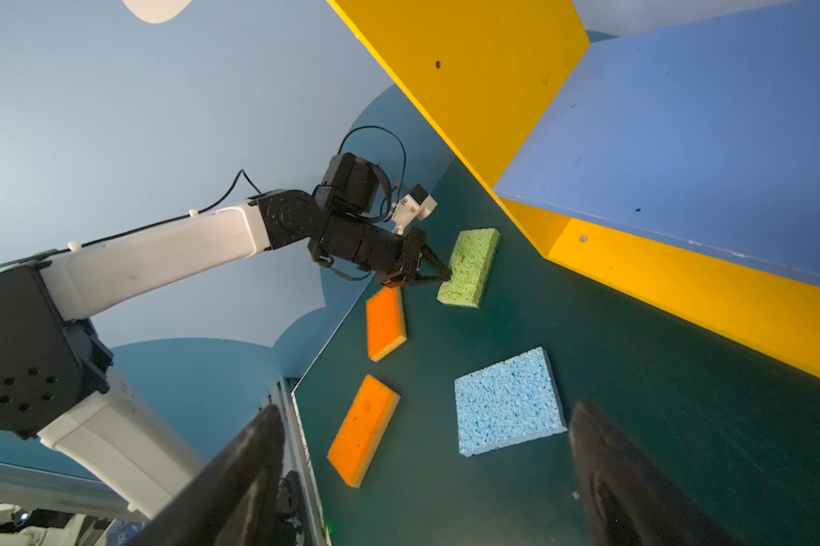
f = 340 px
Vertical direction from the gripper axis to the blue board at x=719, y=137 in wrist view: up
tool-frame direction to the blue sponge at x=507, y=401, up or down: down
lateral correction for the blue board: right
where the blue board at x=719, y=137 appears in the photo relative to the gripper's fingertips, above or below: above
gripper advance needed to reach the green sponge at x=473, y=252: 15.5in
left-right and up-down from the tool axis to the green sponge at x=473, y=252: right: 3.4in, down: 7.3in
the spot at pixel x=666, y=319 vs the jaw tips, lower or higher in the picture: higher
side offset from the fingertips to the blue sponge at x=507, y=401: right: 3.9in
